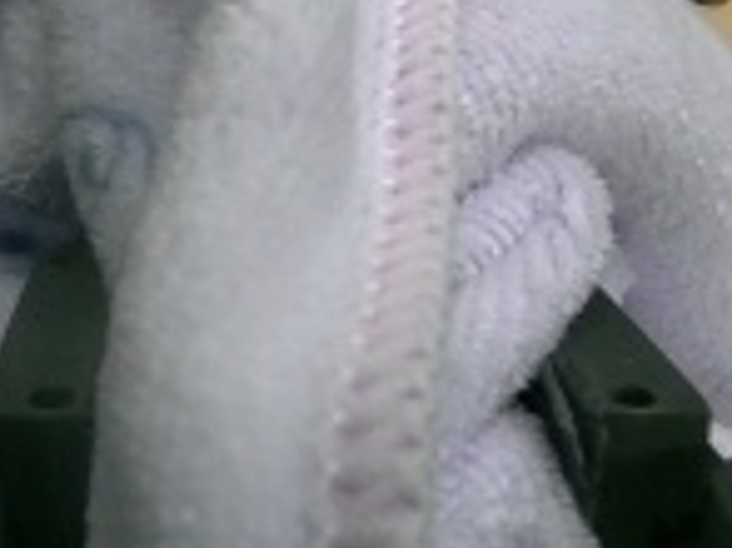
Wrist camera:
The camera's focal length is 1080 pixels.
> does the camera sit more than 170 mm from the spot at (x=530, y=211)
No
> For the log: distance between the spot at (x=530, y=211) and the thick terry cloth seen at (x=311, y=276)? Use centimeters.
~2.4 cm
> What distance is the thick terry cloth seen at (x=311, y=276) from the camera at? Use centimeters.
~7.0 cm
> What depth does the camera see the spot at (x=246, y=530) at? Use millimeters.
~63 mm
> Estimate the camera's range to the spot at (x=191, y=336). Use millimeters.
~66 mm
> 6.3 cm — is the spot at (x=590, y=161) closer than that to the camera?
No
